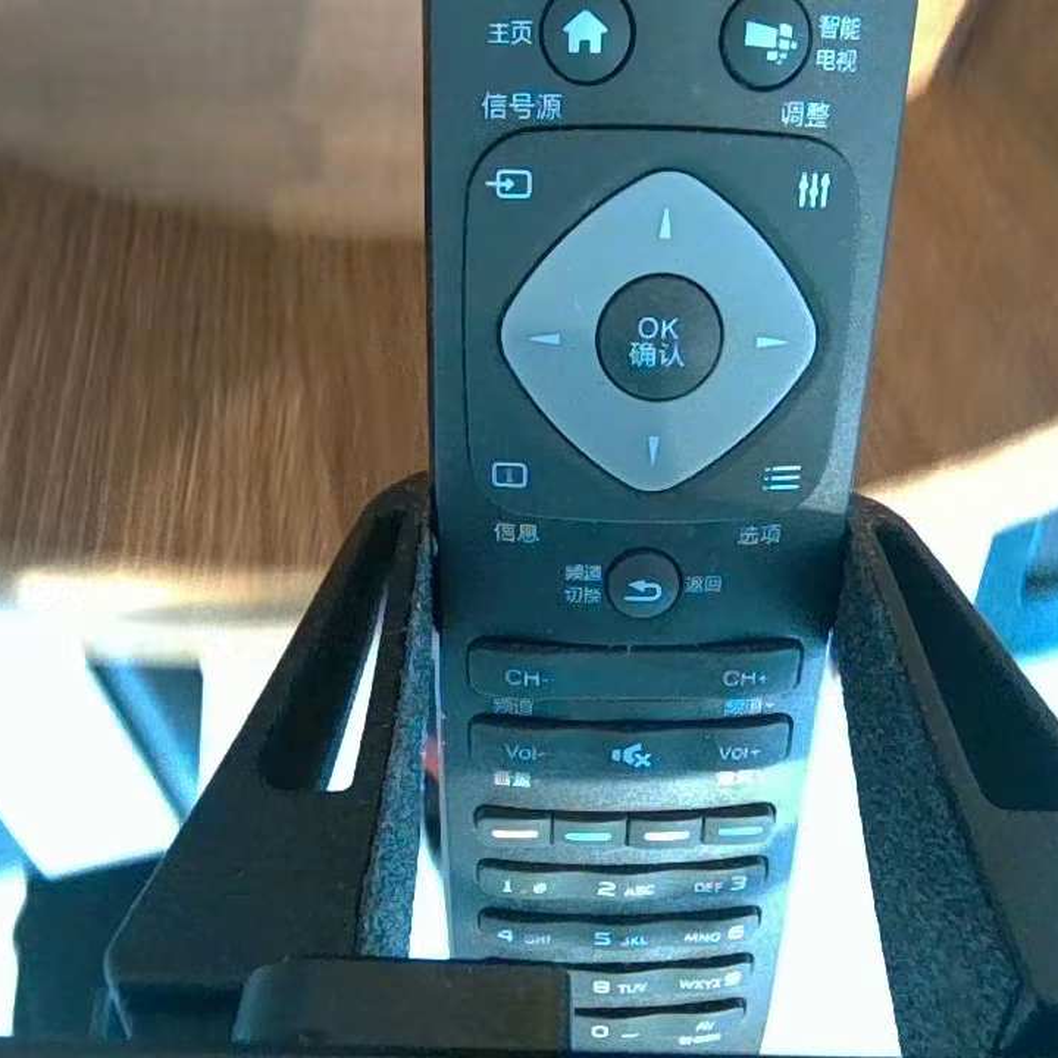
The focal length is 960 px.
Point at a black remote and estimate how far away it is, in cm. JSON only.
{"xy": [669, 130], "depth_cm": 9.5}
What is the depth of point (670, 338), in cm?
10.1
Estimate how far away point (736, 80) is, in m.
0.094
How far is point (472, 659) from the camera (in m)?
0.113
